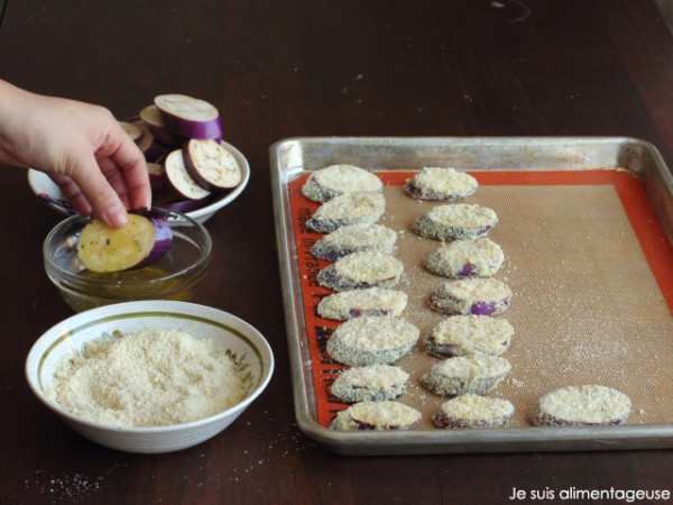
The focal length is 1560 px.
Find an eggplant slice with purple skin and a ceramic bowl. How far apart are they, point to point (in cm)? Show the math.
Eggplant slice with purple skin: at (126, 241), depth: about 127.7 cm
Ceramic bowl: at (138, 321), depth: about 121.7 cm
Gap across the image: about 6.5 cm
Depth gap = 127.7 - 121.7 = 6.0 cm
Distance = sqrt(gap across the image^2 + depth gap^2) = sqrt(6.5^2 + 6.0^2) = 8.8 cm
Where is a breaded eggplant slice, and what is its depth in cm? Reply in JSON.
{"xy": [582, 406], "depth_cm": 121.4}
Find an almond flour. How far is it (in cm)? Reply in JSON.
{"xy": [148, 379], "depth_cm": 117.1}
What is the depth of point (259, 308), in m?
1.325
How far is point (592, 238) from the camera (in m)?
1.457
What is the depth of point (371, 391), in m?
1.213
